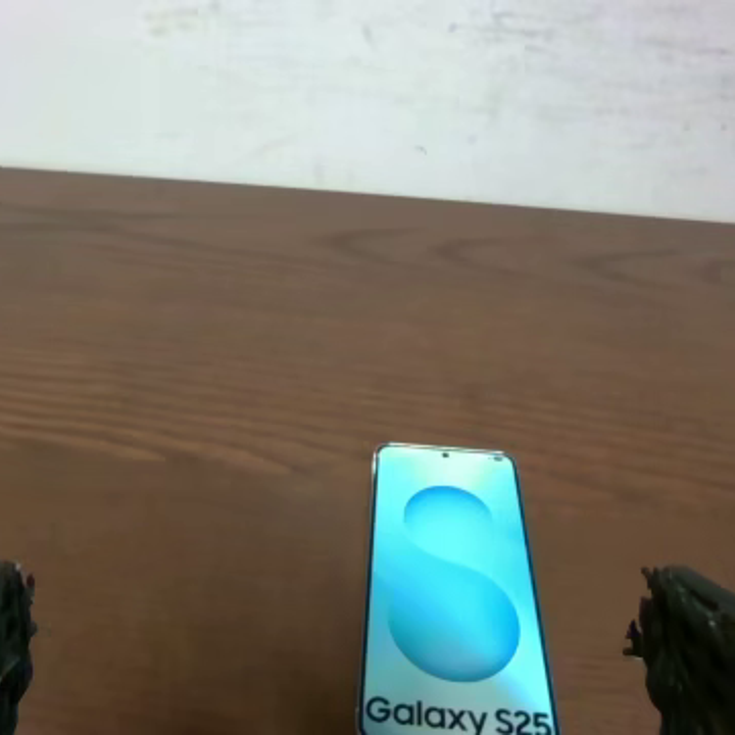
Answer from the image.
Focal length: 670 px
(1) How distant is the phone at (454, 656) from the gripper fingertips?
Solution: 0.173 meters
